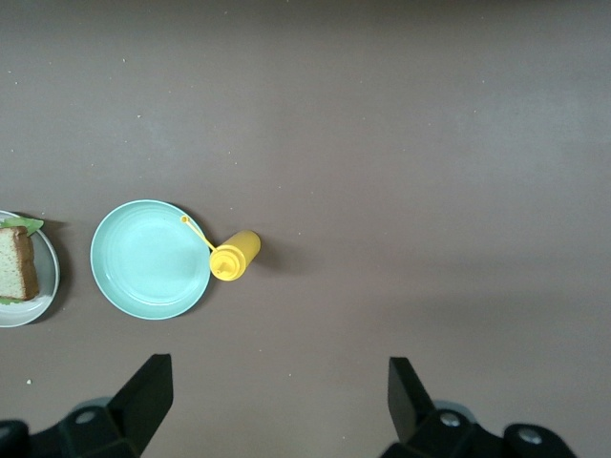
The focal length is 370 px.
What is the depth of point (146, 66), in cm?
57.8
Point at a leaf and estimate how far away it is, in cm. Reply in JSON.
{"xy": [32, 224], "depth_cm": 59.8}
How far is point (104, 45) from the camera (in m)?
0.576
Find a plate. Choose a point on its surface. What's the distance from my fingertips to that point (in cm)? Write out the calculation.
Where the fingertips would meet: pixel (283, 365), depth ≈ 16.4 cm
Plate: pixel (149, 260), depth ≈ 61.0 cm
Ahead = object depth − fingertip depth = 61.0 − 16.4 = 44.6 cm
Right of the fingertips ≈ -25.2 cm
Down from the fingertips ≈ -1.1 cm
Straight-line distance = √(ahead² + right² + down²) = √(44.6² + (-25.2)² + (-1.1)²) = 51.2 cm
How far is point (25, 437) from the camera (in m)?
0.103
